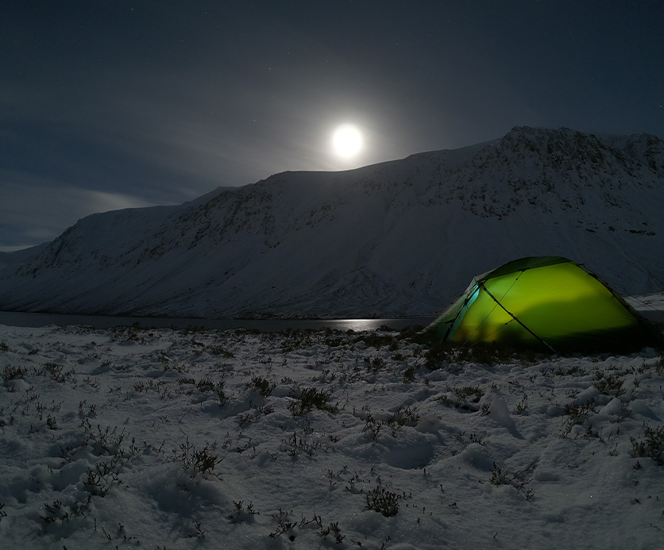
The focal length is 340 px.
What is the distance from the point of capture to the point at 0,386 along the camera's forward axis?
5281 millimetres

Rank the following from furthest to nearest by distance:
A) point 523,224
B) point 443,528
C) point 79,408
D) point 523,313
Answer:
point 523,224, point 523,313, point 79,408, point 443,528

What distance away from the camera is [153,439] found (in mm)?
4215

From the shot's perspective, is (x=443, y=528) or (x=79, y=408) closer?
(x=443, y=528)

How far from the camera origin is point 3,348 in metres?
7.96

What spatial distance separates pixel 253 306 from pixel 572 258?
57.7 meters

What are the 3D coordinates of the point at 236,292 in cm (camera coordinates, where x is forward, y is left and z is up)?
(7362, 2091, -382)

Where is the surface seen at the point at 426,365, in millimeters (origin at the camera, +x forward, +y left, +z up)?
(8367, -2336, -2248)

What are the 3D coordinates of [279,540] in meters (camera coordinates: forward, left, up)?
(2.63, 0.41, -2.08)

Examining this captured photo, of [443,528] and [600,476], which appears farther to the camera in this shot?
[600,476]

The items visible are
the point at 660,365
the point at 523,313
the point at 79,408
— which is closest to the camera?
the point at 79,408

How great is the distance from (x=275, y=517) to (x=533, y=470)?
9.43 ft

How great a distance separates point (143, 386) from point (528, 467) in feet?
20.4

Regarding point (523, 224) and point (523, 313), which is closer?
point (523, 313)

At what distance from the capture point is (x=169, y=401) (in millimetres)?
5684

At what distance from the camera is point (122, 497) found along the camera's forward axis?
292 cm

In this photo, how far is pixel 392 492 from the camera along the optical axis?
3.29m

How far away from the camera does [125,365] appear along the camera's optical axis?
26.0 ft

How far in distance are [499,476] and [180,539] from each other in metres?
3.15

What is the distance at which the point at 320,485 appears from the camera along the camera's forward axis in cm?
340

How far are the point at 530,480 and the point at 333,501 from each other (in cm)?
213

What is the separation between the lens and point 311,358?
10.7 meters

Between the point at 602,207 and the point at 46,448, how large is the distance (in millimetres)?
92475
